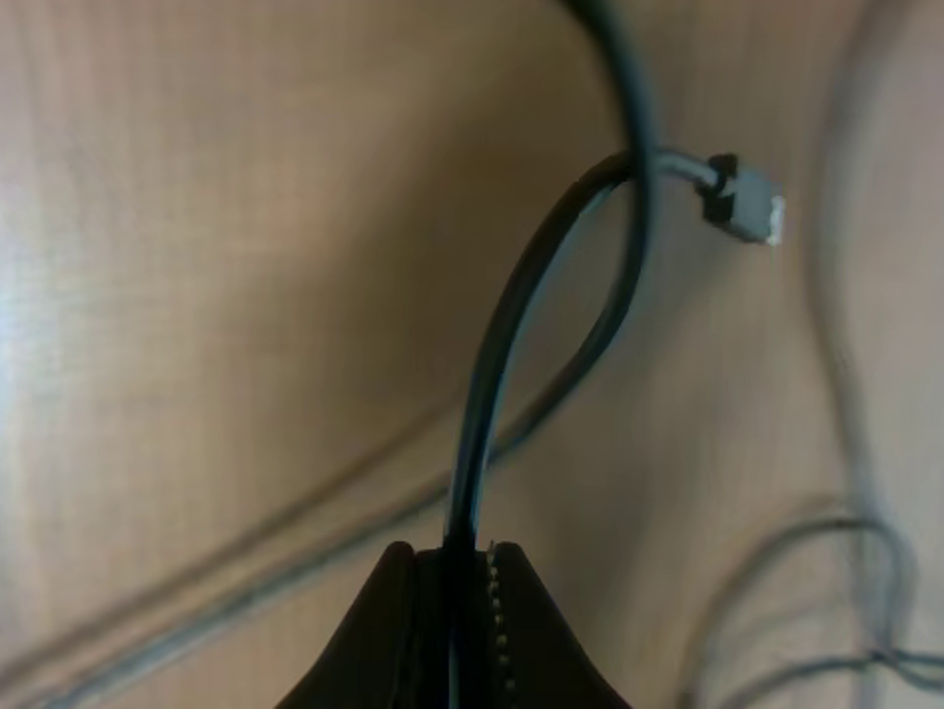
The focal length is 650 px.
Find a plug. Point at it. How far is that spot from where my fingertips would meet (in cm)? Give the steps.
Where the fingertips would meet: pixel (449, 581), depth ≈ 9.5 cm
Plug: pixel (741, 198), depth ≈ 19.9 cm
Ahead = object depth − fingertip depth = 19.9 − 9.5 = 10.4 cm
Right of the fingertips ≈ 8.9 cm
Down from the fingertips ≈ -8.1 cm
Distance = √(ahead² + right² + down²) = √(10.4² + 8.9² + (-8.1)²) = 15.9 cm
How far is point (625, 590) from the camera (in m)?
0.222
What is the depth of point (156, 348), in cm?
14.0
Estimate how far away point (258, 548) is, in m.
0.160
